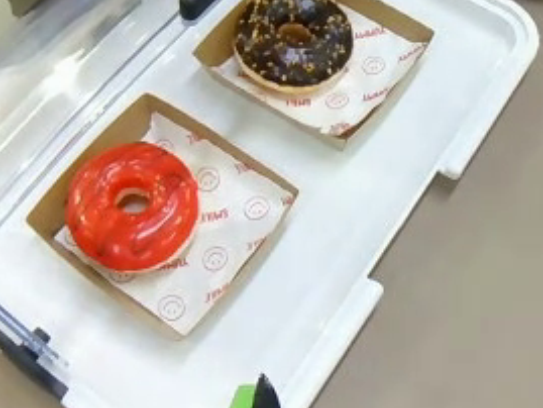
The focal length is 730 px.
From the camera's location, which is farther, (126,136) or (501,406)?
(126,136)

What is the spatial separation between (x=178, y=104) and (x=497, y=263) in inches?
10.53

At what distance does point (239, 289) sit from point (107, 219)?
0.324ft

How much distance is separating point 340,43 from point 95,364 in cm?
29.7

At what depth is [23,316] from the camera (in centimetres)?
48.3

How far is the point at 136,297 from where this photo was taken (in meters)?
0.487

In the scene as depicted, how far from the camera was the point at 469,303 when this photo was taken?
485mm

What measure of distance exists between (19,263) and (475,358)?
1.055 feet

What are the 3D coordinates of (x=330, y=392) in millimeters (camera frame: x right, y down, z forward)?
(35, 122, 461)

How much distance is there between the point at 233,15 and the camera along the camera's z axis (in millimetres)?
559

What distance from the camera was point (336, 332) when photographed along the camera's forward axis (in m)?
0.454

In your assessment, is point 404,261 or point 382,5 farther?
point 382,5

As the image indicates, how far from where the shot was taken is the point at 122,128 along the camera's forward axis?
0.527 m

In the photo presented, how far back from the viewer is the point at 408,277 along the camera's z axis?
0.494m

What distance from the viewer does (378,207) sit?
0.512 meters

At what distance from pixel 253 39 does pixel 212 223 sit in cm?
14.4

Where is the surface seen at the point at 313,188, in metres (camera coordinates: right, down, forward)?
(0.030, -0.011, 0.522)

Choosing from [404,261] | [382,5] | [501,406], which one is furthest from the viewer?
[382,5]

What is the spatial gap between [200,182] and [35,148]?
0.188 meters

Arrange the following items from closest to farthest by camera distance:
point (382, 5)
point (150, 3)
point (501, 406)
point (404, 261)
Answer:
point (150, 3) < point (501, 406) < point (404, 261) < point (382, 5)

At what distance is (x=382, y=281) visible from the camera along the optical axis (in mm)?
494

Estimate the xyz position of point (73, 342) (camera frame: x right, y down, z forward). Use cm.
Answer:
(-13.4, 9.2, 47.4)

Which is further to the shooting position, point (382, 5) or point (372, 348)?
point (382, 5)
